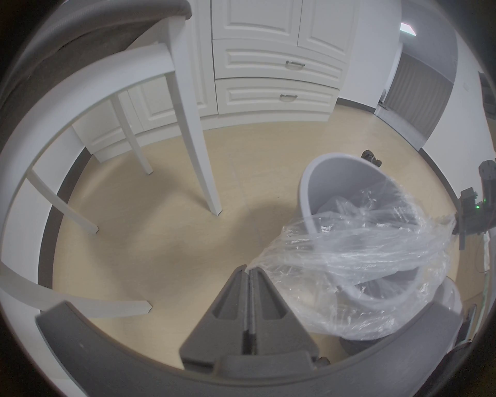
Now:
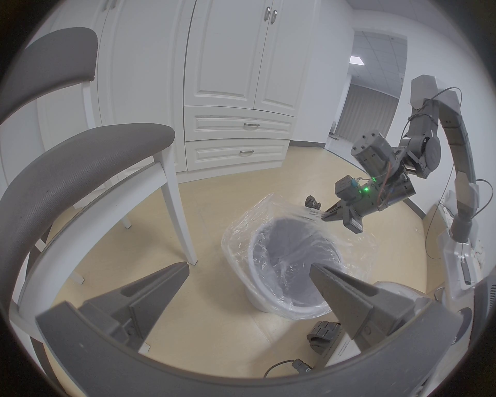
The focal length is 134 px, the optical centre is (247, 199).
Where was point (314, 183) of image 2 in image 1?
[364, 144]
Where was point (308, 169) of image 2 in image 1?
[357, 130]
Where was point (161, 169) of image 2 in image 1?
[167, 52]
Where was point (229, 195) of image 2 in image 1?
[266, 142]
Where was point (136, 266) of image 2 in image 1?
[151, 213]
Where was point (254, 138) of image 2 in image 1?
[298, 81]
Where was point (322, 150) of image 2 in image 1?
[371, 115]
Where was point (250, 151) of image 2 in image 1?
[292, 95]
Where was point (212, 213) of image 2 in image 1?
[244, 159]
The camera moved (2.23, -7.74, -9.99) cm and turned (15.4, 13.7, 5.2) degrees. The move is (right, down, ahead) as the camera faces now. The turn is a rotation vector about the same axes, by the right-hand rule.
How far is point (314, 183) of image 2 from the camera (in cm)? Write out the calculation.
Same point in image 1: (364, 144)
Lens distortion: too large to triangulate
Estimated depth: about 105.1 cm
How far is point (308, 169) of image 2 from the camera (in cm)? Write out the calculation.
Same point in image 1: (357, 130)
Lens distortion: too large to triangulate
Estimated depth: about 125.4 cm
